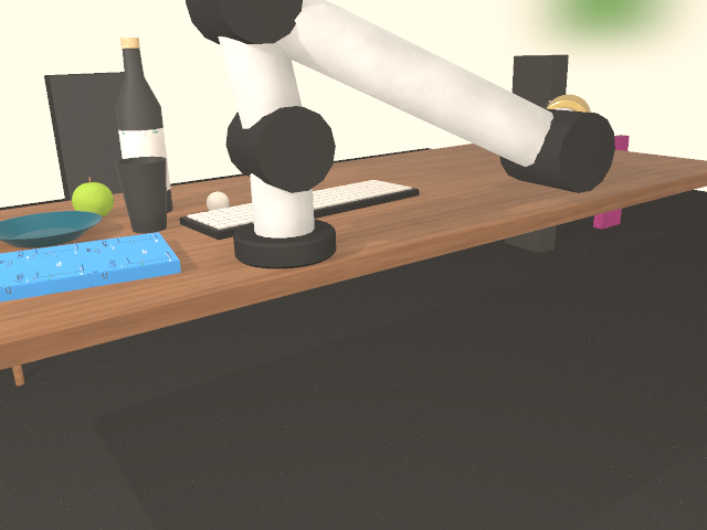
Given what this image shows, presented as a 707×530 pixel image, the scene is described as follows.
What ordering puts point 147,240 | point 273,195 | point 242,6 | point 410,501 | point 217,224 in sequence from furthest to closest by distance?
point 410,501 > point 217,224 > point 147,240 > point 273,195 > point 242,6

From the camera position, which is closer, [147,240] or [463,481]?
[147,240]

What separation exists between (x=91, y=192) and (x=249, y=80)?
1.516ft

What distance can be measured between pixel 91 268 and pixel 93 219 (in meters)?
0.277

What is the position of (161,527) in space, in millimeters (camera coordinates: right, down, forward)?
(-456, 625, 1550)

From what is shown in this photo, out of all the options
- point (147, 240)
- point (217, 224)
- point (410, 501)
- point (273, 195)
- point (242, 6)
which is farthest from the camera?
point (410, 501)

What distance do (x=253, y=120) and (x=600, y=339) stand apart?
6.573ft

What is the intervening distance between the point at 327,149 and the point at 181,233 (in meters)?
0.325

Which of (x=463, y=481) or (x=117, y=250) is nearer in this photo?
(x=117, y=250)

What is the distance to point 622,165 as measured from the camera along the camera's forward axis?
1.508 meters

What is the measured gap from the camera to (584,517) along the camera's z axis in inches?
60.76

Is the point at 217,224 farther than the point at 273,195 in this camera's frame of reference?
Yes

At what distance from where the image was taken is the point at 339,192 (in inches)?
48.15

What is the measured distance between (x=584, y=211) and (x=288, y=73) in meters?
0.630

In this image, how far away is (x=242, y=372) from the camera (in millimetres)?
2286

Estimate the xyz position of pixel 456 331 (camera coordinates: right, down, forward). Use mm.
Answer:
(406, 263, 2562)

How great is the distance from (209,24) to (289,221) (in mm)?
262

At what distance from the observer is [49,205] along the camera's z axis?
1.261 metres

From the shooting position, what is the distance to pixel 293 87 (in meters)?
0.828

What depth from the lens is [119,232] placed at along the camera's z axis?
1058 millimetres

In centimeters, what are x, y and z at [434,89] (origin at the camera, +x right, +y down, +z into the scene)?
(10.4, -22.5, 83.7)

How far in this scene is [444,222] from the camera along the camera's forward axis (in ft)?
3.484

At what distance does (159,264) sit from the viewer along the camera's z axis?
0.839m
